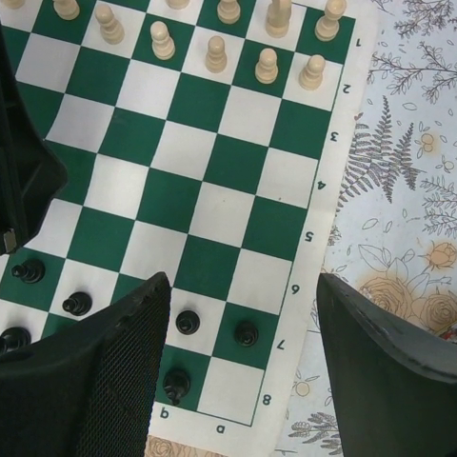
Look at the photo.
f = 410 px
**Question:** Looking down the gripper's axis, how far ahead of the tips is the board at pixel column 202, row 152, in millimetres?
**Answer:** approx. 144 mm

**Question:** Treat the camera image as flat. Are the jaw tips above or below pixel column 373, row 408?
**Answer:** above

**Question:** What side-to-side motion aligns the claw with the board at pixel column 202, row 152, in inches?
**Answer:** left by 1.2 in

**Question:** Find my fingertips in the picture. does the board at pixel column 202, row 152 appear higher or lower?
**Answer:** higher

